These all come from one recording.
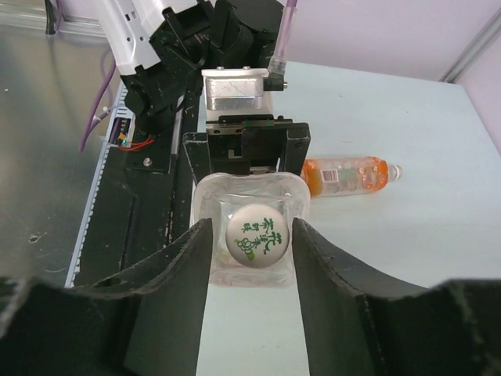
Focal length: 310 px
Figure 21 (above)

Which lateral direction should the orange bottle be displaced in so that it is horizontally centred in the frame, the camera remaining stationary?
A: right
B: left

B

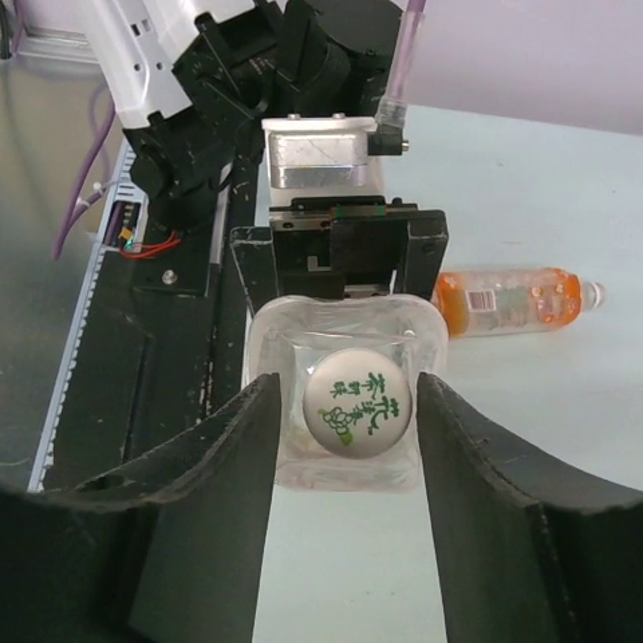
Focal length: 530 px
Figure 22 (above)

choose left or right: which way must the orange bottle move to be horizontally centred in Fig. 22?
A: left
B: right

A

